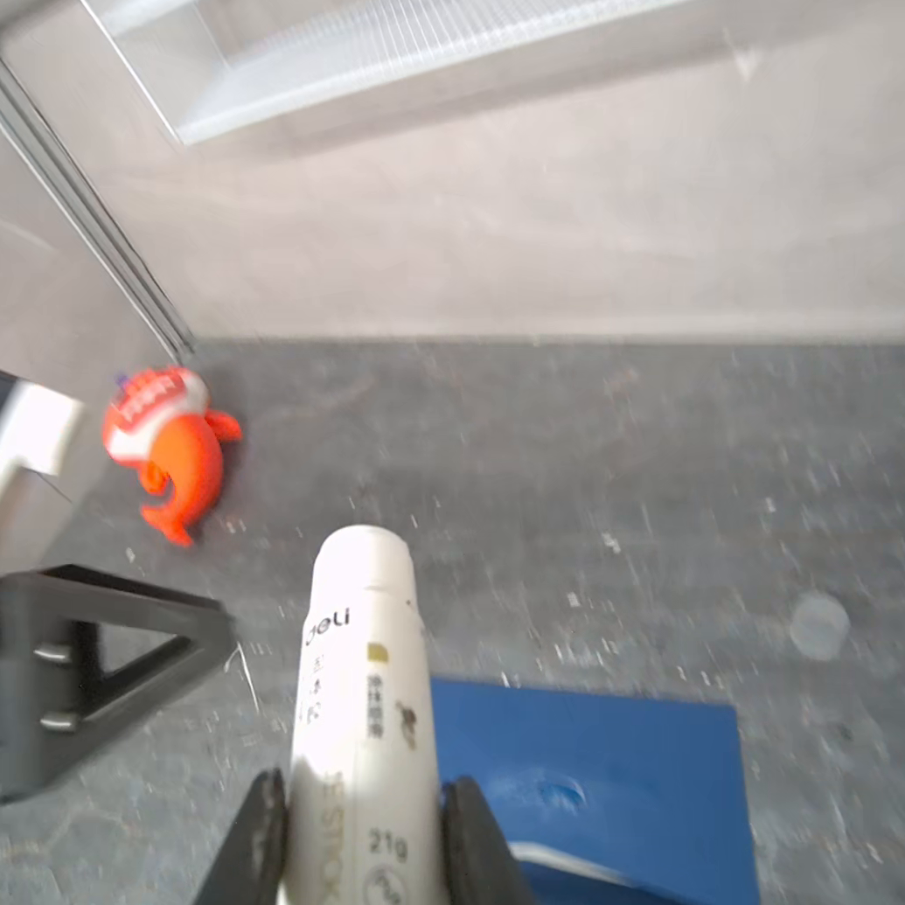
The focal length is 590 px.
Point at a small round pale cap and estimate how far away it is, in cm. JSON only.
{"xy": [819, 624], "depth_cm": 36.3}
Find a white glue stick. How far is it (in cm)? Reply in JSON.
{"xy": [362, 649], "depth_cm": 10.5}
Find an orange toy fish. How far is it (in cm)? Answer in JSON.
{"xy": [173, 451], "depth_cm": 63.2}
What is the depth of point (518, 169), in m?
0.520
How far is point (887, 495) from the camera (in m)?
0.393
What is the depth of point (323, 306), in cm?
75.6
